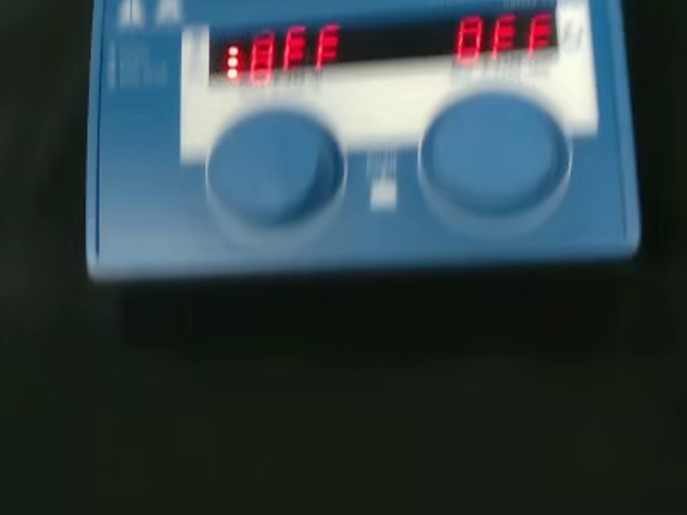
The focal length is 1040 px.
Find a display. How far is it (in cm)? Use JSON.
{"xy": [264, 57], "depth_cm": 31.3}
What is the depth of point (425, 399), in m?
0.29
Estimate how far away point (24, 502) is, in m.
0.29
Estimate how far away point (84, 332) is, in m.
0.32
